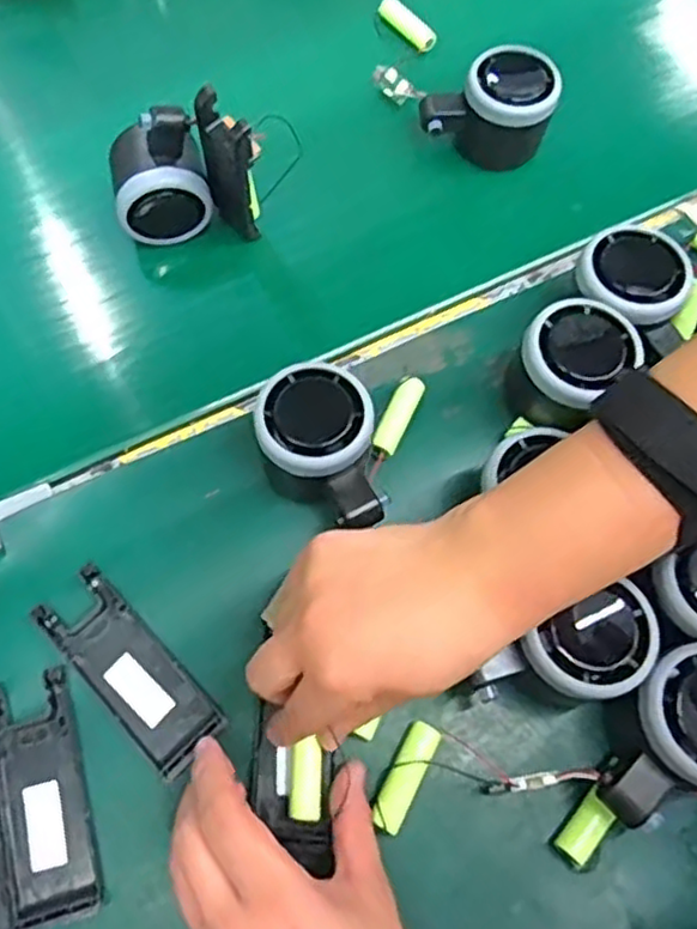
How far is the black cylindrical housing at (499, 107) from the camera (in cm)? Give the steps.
Opposite edges: (418, 104), (558, 104)
Physical size ≈ 9.2 cm
Size in the image = 558 − 418 = 140 px
Focal length ≈ 770 px
Depth = focal length × physical size / size in the image = 770 × 9.2 / 140 = 50.6 cm
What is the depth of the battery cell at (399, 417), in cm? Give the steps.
Opposite edges: (417, 377), (379, 453)
Physical size ≈ 4.6 cm
Size in the image = √((417 − 379)² + (453 − 377)²) = 85 px
Depth = focal length × physical size / size in the image = 770 × 4.6 / 85 = 41.7 cm
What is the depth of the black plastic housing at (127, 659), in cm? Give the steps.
Opposite edges: (38, 605), (177, 775)
Physical size ≈ 10.6 cm
Size in the image = √((177 − 38)² + (775 − 605)²) = 220 px
Depth = focal length × physical size / size in the image = 770 × 10.6 / 220 = 37.1 cm
